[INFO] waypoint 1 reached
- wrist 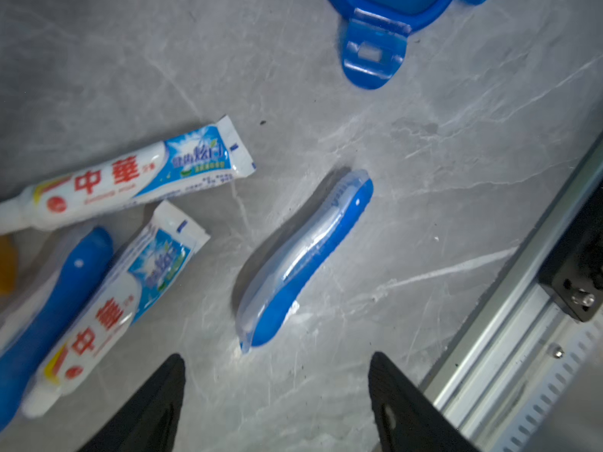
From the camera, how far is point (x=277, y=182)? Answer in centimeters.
Approx. 13.6 centimeters

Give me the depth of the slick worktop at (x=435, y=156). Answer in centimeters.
Approx. 16.5 centimeters

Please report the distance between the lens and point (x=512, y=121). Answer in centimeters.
Approx. 18.0 centimeters

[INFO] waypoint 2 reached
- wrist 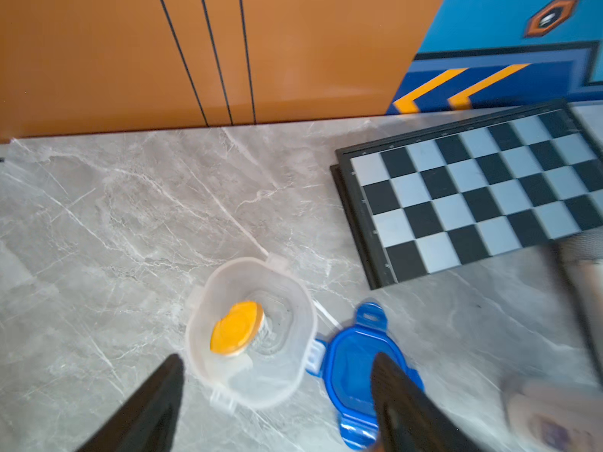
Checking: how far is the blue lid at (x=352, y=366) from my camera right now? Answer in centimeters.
Approx. 27.3 centimeters

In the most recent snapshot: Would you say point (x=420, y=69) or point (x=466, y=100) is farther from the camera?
Point (x=466, y=100)

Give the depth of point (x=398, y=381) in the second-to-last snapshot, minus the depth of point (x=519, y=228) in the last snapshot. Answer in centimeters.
-21.8 centimeters

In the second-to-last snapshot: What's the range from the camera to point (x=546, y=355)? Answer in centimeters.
Approx. 24.1 centimeters

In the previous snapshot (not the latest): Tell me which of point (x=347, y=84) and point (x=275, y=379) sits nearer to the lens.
Point (x=347, y=84)

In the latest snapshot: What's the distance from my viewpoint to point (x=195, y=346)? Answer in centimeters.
Approx. 15.3 centimeters

